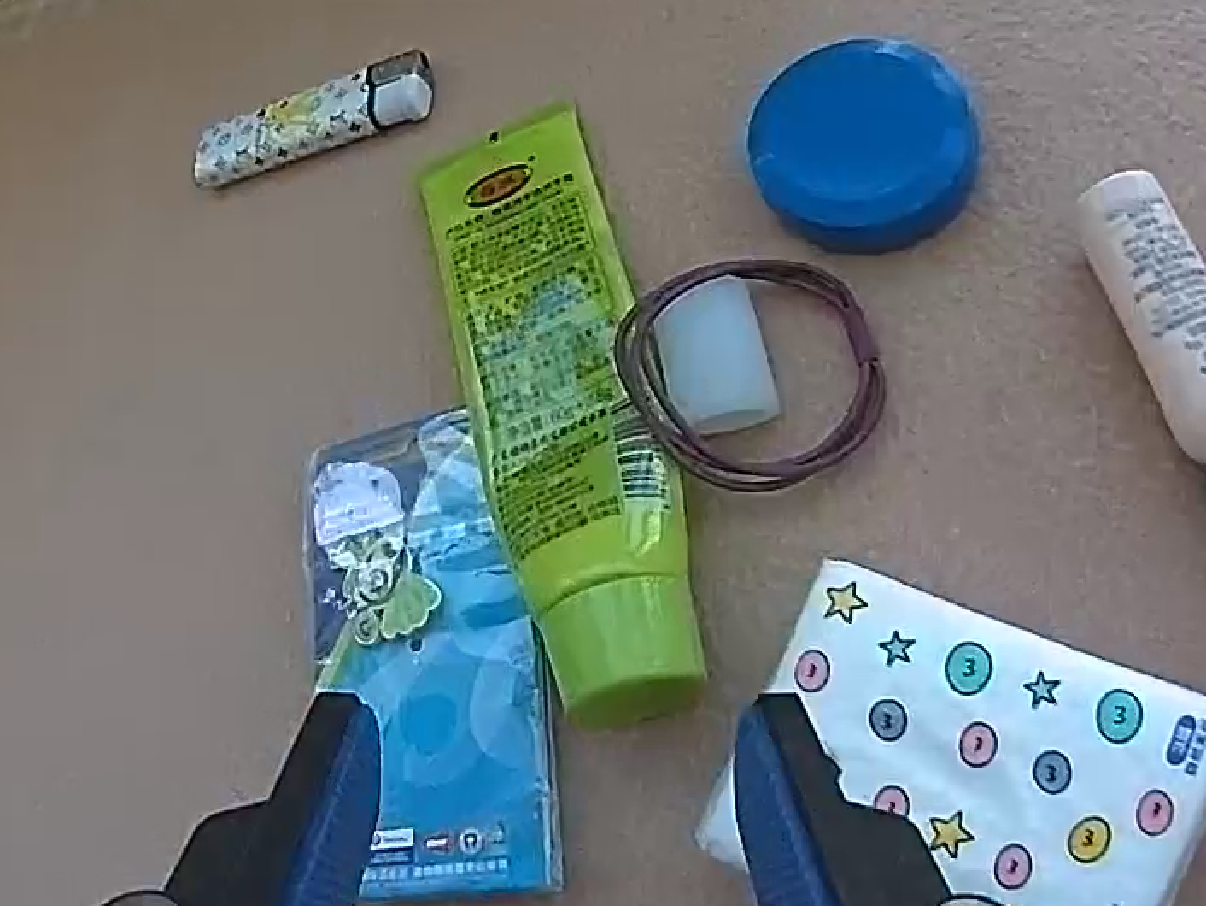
Would a 2 cm slot accommodate the green tube located at (556, 445) widthwise? Answer in JSON.
Answer: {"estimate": false}
What does the white cap located at (743, 368) measure across? Use centimeters. Answer in JSON.
Answer: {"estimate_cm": 2.2}
Which sits in front relative to the camera, the blue lid located at (863, 146) or the lighter located at (316, 120)? Answer in JSON.
Answer: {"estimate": "blue lid"}
Q: distance between the spotted tissue pack located at (1000, 776) and the lighter located at (316, 120)? Use centimeters. Answer in JSON.
Answer: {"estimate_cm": 24.6}
I'd like the distance from the camera to the small white bottle located at (1179, 351). Use centimeters. Answer in JSON.
Answer: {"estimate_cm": 16.0}
Which is further off, the white cap located at (743, 368) or the spotted tissue pack located at (1000, 776)? Answer in JSON.
Answer: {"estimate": "white cap"}
